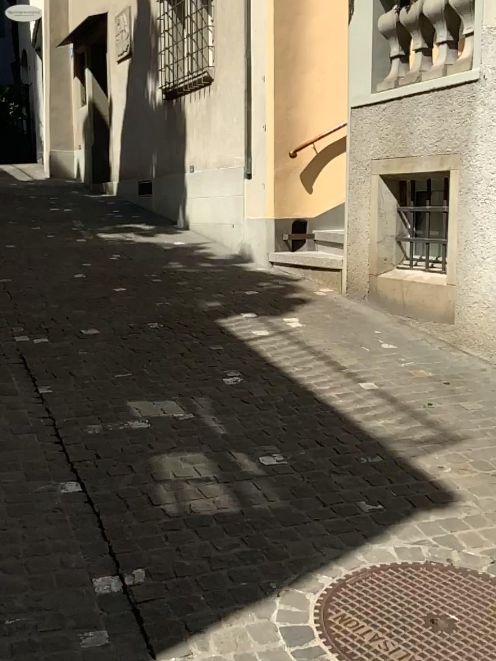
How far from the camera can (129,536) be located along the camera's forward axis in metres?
3.13

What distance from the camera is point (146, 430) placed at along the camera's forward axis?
4130 mm

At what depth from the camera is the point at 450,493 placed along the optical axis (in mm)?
3520

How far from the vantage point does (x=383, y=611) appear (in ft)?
8.77

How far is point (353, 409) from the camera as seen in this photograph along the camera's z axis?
4.46 m

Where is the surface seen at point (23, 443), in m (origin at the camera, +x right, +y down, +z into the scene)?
(-0.99, 0.50, 3.93)

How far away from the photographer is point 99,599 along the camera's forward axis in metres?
2.72

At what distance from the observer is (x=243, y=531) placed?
3174 mm

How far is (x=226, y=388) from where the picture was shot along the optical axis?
476cm

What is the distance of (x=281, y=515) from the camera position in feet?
10.9
